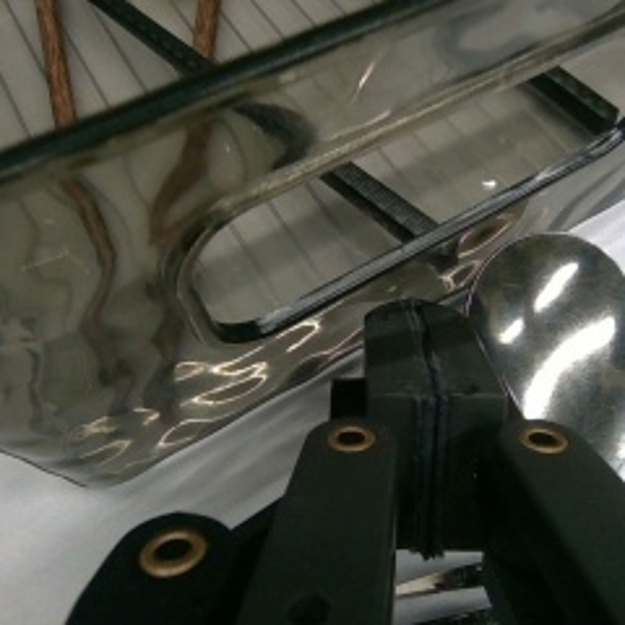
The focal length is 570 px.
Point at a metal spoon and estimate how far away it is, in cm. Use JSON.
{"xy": [569, 342], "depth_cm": 9.1}
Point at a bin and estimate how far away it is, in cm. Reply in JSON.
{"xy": [6, 298], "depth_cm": 5.1}
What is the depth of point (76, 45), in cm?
15.6
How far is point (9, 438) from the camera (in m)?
0.072
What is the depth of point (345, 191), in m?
0.124
